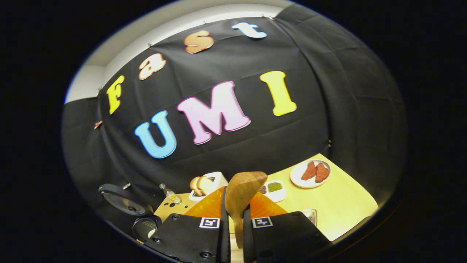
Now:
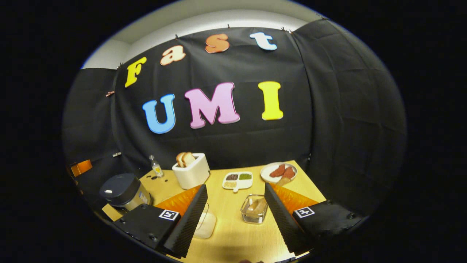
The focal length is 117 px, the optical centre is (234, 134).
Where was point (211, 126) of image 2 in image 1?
[219, 137]
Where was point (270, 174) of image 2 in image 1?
[302, 177]
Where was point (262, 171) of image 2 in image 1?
[292, 176]
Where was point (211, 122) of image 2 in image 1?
[218, 132]
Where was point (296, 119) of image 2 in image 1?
[311, 107]
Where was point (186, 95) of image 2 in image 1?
[179, 107]
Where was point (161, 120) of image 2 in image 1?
[160, 142]
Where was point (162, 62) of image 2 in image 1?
[142, 76]
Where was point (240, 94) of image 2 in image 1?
[242, 93]
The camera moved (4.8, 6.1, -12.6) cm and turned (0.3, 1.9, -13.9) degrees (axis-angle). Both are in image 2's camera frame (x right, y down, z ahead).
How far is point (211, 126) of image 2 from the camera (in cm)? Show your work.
Match in image 1: (219, 137)
Lens distortion: small
Corrected for the turn = (219, 137) rotated by (-0.3, -1.9, 13.9) degrees = (215, 133)
Disparity in y = 133 - 126 = 7 px, too small to triangulate
Depth by eye ≈ 79.5 cm
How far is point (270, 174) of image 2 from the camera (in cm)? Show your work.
Match in image 1: (302, 177)
Lens distortion: too large to triangulate
Depth by eye ≈ 57.8 cm
